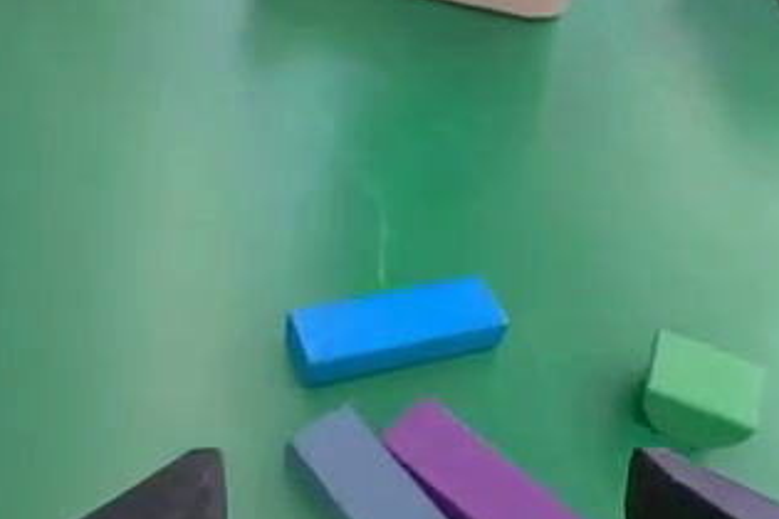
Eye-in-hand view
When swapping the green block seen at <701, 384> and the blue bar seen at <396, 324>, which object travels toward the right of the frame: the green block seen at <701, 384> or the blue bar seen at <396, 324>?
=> the blue bar
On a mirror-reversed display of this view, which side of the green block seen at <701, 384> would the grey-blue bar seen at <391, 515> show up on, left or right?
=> right
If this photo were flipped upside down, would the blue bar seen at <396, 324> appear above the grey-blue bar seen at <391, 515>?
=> no
